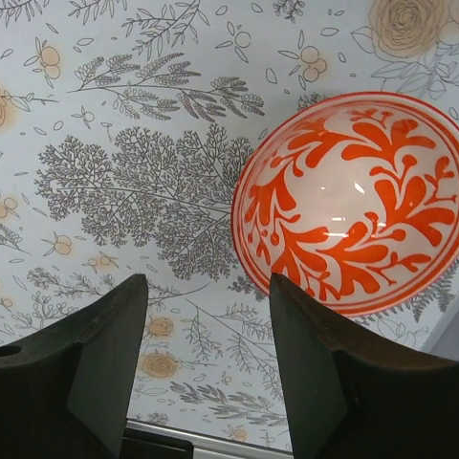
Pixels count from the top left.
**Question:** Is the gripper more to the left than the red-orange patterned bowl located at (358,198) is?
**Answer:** Yep.

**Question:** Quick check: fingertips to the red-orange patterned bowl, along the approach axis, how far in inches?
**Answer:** Measured along the approach axis, the fingertips are short of the red-orange patterned bowl by 2.9 inches.

